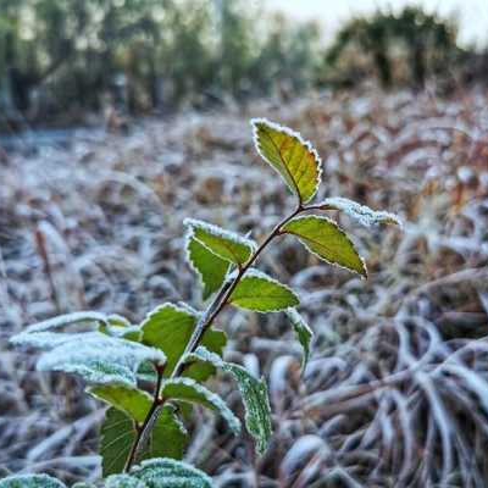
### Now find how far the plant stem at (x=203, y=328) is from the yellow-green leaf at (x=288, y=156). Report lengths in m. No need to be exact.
Roughly 0.07 m.

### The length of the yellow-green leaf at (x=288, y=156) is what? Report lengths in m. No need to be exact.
Roughly 0.03 m.

